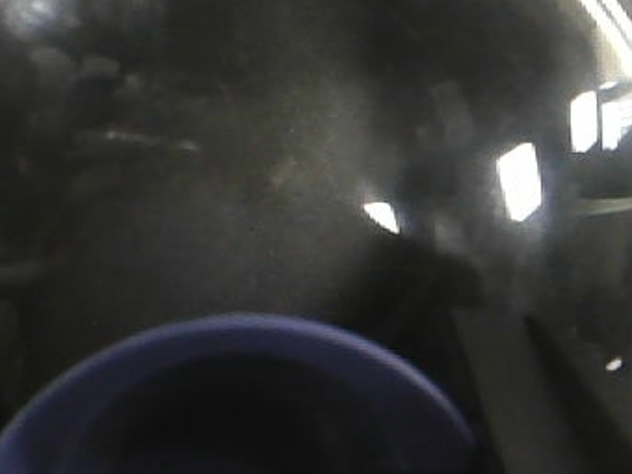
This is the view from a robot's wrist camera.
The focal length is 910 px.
The knob near (220, 395) — depth, in inches? A rough figure will do. Answer: 4
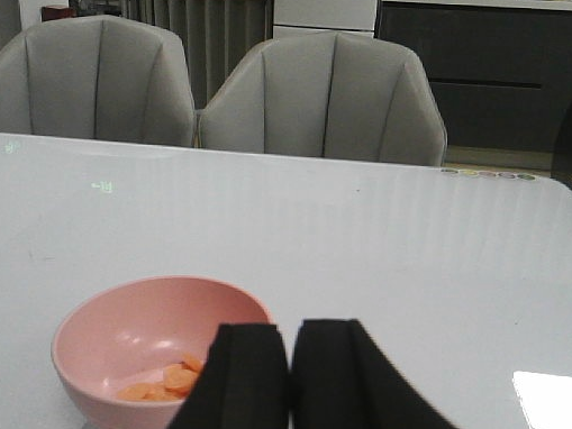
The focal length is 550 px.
The bowl near (135, 349) — depth, in inches? A rough figure will do. Answer: 15
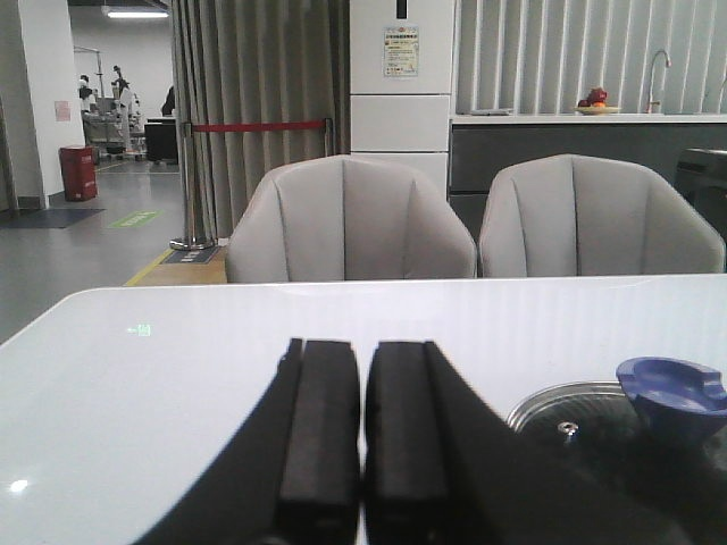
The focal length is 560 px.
The point at (473, 419) — depth, in inches? A rough figure will do. Answer: 3
